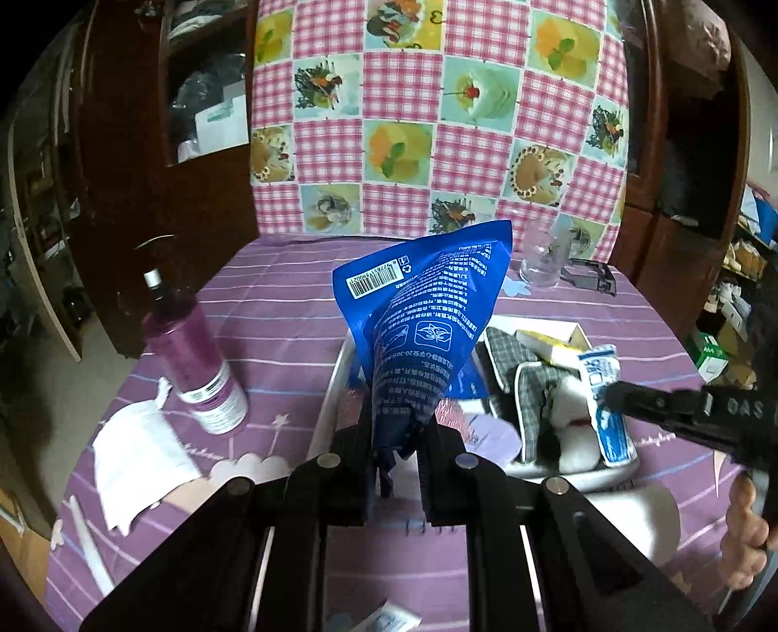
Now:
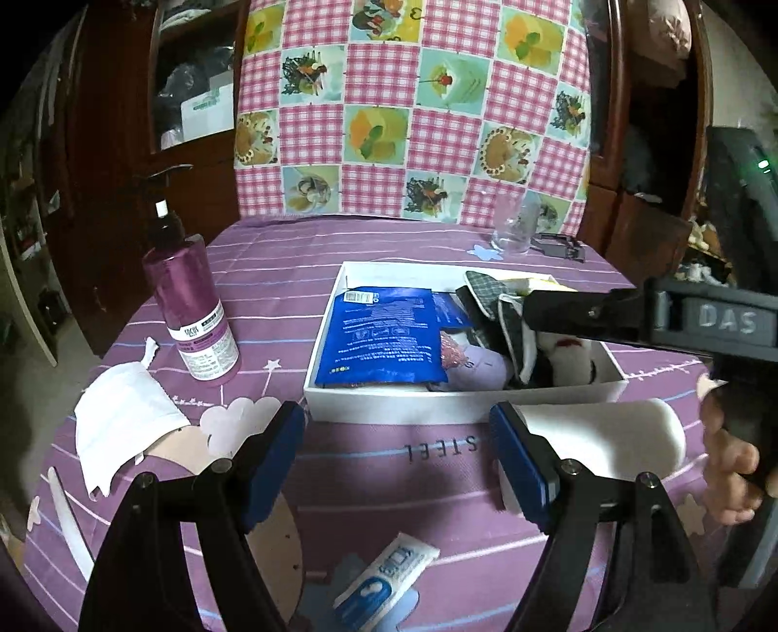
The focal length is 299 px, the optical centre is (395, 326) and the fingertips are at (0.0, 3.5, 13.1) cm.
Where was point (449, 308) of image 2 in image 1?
[464, 370]
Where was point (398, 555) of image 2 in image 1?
[383, 620]
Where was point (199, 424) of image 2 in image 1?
[209, 477]
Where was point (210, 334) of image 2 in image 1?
[215, 397]
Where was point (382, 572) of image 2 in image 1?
[368, 631]
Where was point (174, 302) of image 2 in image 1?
[178, 365]
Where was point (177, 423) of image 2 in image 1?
[189, 475]
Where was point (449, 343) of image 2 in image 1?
[456, 415]
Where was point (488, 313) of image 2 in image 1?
[503, 385]
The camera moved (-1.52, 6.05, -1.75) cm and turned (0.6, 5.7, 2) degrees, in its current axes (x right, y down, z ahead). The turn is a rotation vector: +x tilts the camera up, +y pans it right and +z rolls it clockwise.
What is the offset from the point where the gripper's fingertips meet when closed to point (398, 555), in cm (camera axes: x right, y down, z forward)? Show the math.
In image 1: (383, 620)
Lens distortion: too large to triangulate
Depth by eye ≈ 14.0 cm
Right of the camera ≈ 0.2 cm
Down from the camera ≈ 13.8 cm
From the fingertips = (right, down, depth) - fingertips = (0.2, 13.8, 14.0) - (0.0, 3.5, 13.1) = (0.2, 10.3, 0.9) cm
Between the fingers? no
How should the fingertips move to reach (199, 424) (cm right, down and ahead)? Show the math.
In image 1: (209, 477)
Lens distortion: too large to triangulate
Depth by eye ≈ 20.3 cm
Right of the camera ≈ -16.7 cm
Down from the camera ≈ 8.3 cm
From the fingertips = (right, down, depth) - fingertips = (-16.7, 8.3, 20.3) - (0.0, 3.5, 13.1) = (-16.7, 4.8, 7.2) cm
Between the fingers? no
